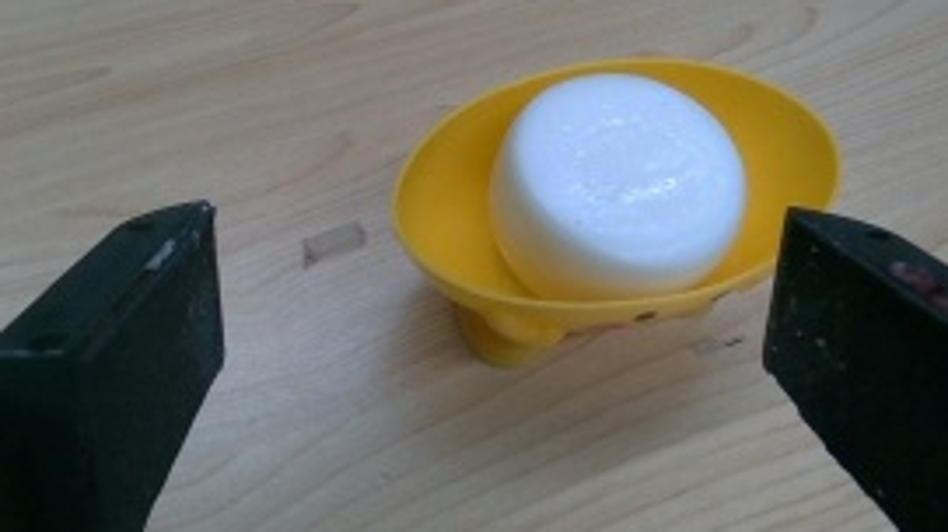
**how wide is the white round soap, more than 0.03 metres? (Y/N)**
Y

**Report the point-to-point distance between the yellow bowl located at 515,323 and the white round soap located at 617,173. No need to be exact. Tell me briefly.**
They're about 0.05 metres apart.

